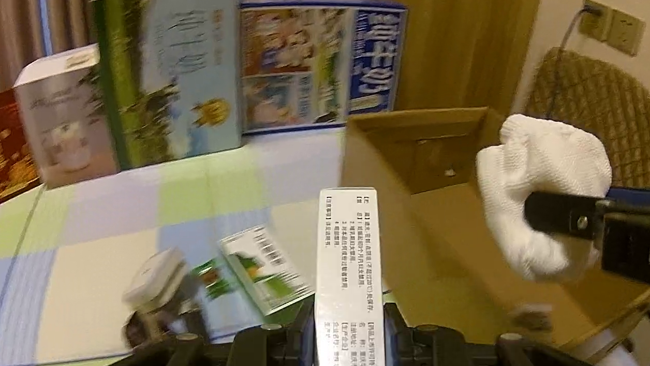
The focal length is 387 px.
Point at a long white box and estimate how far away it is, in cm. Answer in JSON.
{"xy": [348, 261], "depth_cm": 14.9}
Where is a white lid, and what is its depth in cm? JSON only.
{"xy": [154, 297], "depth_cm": 31.8}
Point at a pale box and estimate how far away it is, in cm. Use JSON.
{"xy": [66, 121], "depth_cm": 43.3}
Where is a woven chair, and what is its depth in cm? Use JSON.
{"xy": [605, 105], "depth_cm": 69.5}
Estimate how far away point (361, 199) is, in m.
0.17
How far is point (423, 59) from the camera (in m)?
0.79
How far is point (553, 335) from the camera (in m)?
0.37
